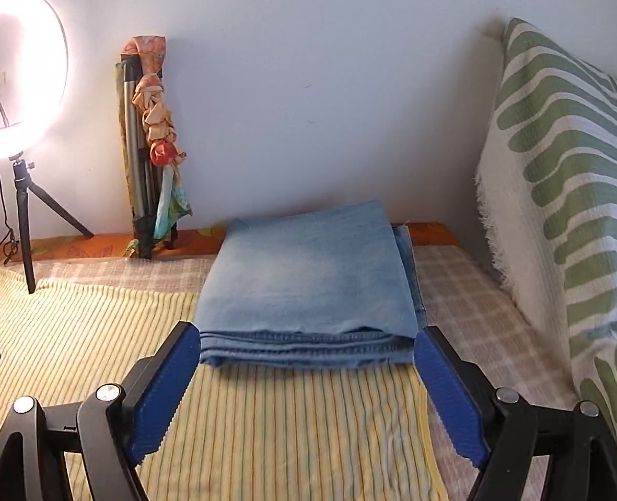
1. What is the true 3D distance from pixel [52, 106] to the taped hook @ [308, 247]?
I don't see the taped hook anywhere in the frame.
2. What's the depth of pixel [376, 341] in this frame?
0.314 m
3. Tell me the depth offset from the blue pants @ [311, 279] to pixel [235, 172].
0.111 m
